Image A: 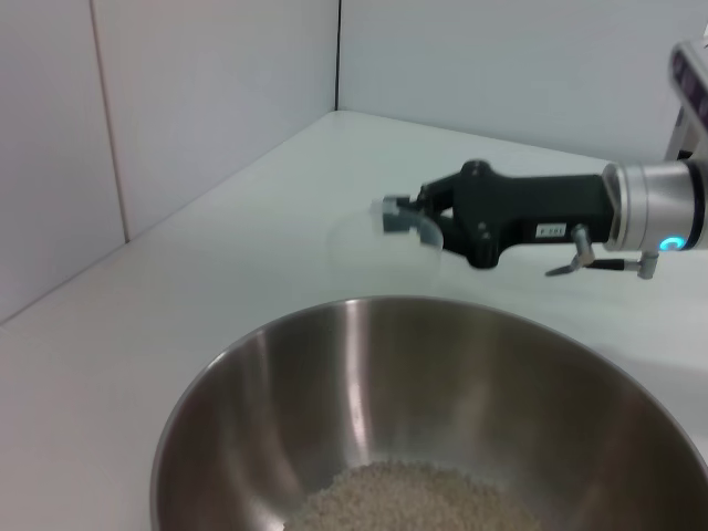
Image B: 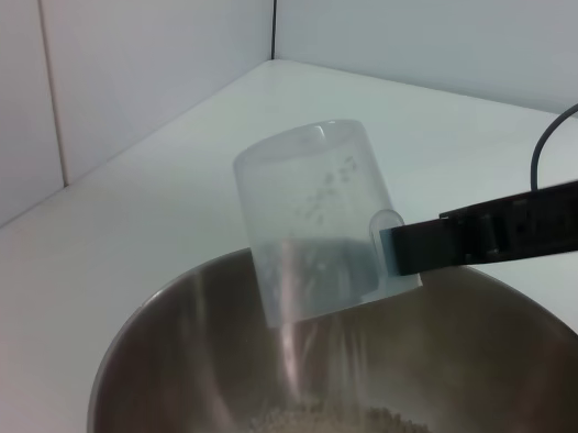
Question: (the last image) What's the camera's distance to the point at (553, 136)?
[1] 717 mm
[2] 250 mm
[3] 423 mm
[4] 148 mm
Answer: [1]

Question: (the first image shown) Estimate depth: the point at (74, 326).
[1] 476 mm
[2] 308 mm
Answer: [1]

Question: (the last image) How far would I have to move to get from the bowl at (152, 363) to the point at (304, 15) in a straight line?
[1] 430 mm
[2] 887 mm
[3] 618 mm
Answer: [3]

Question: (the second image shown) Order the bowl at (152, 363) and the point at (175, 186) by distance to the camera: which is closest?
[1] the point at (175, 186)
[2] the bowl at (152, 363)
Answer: [2]

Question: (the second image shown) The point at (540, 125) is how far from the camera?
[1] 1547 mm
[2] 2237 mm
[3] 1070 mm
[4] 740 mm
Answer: [4]

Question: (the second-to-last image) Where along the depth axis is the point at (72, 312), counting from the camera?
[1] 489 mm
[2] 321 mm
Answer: [1]

